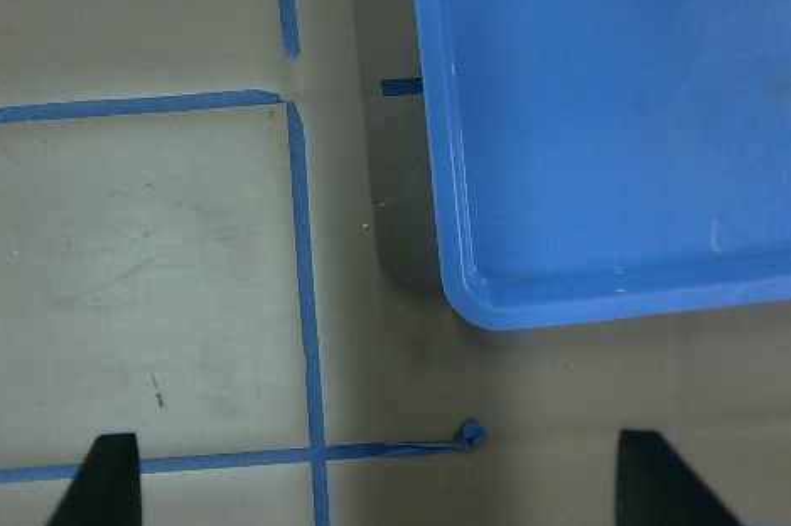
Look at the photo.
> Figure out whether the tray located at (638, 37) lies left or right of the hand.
That's right.
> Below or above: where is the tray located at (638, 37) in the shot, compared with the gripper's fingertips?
The tray located at (638, 37) appears above the gripper's fingertips in the shot.
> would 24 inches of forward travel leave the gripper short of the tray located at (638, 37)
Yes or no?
No.
